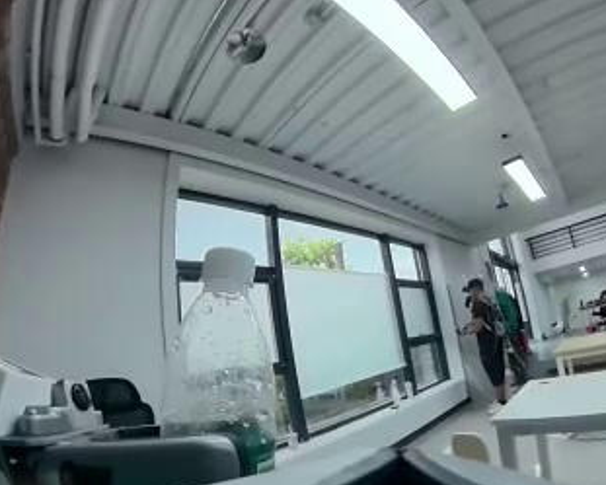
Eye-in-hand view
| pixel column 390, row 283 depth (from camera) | 3.64 m |
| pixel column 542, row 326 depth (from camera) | 4.22 m |
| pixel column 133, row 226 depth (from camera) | 1.97 m |
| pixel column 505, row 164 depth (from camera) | 2.27 m |
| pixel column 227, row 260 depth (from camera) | 0.19 m |
